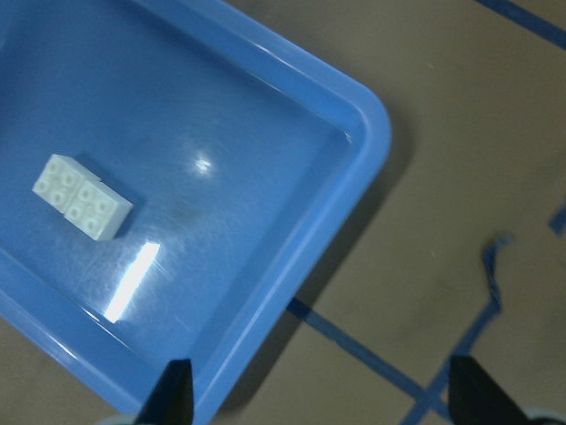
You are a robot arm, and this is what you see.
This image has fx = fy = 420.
Question: Give me the range from the camera to point (475, 129). (Unit: centimeters) Roughly is fine.
Answer: 27 cm

Question: Please estimate how far point (310, 222) lies from point (65, 150). (Unit: centimeters) Roughly is fine.
Answer: 20 cm

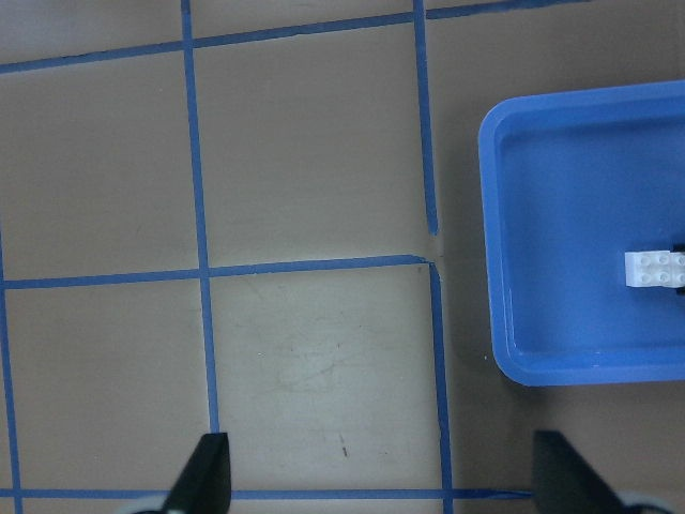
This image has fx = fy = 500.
Question: Give me the range from the camera to point (649, 362). (Unit: centimeters) Roughly is fine.
Answer: 45 cm

Question: Please estimate how far point (17, 136) lies from point (517, 276). (Unit: centimeters) Roughly is fine.
Answer: 56 cm

